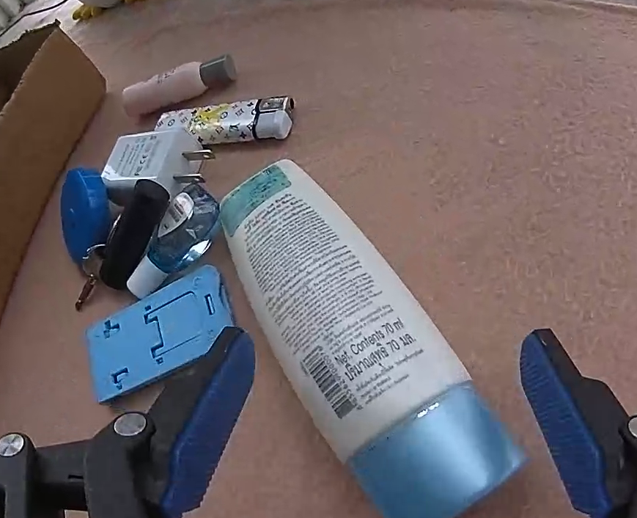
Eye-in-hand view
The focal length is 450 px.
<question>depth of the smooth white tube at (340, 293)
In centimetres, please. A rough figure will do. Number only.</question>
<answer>13</answer>
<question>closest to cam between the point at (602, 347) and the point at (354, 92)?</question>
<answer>point at (602, 347)</answer>
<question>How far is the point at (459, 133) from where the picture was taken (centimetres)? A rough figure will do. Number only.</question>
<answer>17</answer>
